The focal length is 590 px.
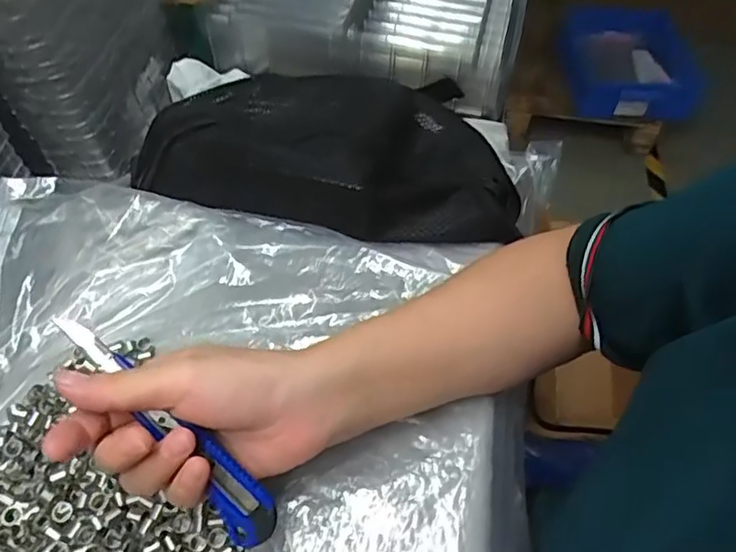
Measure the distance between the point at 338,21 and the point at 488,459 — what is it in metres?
0.398

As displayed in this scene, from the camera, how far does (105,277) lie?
16.54 inches

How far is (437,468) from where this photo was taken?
0.343 metres

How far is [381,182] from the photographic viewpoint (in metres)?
0.420

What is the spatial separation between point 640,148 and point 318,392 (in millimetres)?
1470

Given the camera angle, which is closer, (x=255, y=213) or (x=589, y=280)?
(x=589, y=280)

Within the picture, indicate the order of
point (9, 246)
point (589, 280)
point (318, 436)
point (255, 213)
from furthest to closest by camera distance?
point (255, 213) → point (9, 246) → point (589, 280) → point (318, 436)

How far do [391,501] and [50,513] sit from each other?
18.6cm

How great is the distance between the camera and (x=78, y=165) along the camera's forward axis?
44.2 cm

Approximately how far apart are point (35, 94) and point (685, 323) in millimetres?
420

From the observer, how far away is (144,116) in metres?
0.488

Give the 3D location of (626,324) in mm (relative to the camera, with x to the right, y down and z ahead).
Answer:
(138, 26, 315)

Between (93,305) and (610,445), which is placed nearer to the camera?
(610,445)

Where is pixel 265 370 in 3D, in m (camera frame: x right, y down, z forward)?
(-0.049, 0.045, 0.281)

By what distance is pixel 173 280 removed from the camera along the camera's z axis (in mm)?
423

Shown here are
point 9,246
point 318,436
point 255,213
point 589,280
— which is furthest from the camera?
point 255,213

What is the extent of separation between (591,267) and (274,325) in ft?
0.681

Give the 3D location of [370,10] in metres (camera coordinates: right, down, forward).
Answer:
(0.002, -0.242, 0.538)

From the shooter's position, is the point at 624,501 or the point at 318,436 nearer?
the point at 624,501

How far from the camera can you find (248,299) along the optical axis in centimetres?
40.9

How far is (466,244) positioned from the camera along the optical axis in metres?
0.439

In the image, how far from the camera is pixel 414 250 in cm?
44.1

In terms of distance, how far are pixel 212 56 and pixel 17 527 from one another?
415 mm
